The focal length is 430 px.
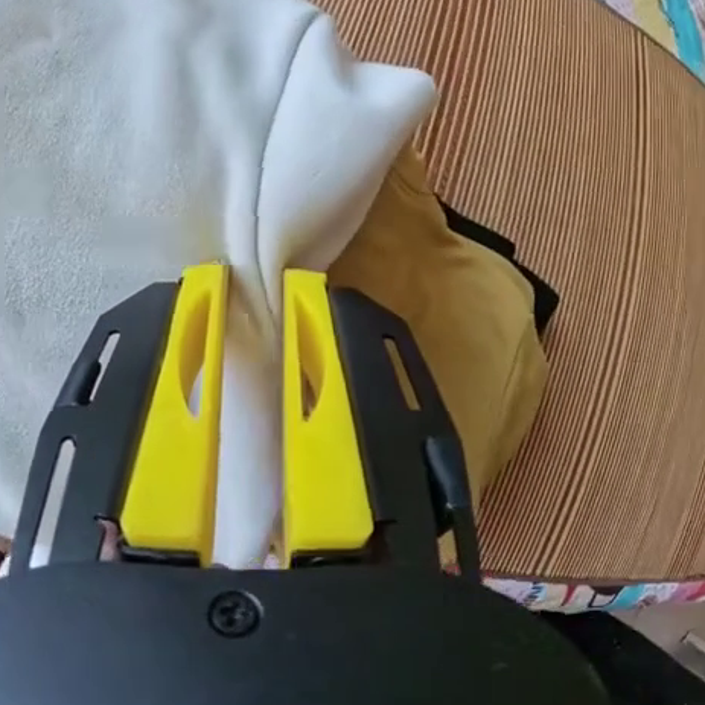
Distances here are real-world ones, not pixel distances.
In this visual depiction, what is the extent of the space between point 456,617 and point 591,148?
1.775 ft

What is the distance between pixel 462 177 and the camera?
403 mm

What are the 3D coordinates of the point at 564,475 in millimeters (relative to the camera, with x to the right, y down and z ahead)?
(243, 143, 464)

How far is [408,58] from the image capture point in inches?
15.00

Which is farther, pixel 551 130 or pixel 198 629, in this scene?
pixel 551 130

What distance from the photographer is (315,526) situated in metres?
0.07

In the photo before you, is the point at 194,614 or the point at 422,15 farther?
the point at 422,15

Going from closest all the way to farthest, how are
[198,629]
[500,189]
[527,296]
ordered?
[198,629] → [527,296] → [500,189]

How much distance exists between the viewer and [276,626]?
50 millimetres

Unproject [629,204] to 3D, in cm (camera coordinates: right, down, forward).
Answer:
(34.8, -16.1, 45.8)

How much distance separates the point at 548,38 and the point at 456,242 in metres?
0.38

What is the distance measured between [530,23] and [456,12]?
0.11 meters

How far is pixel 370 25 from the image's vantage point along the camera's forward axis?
0.37m

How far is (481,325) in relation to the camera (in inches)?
11.65

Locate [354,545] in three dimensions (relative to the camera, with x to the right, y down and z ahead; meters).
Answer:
(0.001, 0.032, 0.069)

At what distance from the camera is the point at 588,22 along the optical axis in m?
0.43

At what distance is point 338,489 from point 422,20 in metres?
0.49

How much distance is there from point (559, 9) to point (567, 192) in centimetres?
26.3

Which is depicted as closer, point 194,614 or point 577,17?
point 194,614

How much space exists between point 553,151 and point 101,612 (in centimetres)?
52.6

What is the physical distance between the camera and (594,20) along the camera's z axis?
43.6 centimetres

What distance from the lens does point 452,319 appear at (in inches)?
11.37

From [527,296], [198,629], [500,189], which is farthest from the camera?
[500,189]
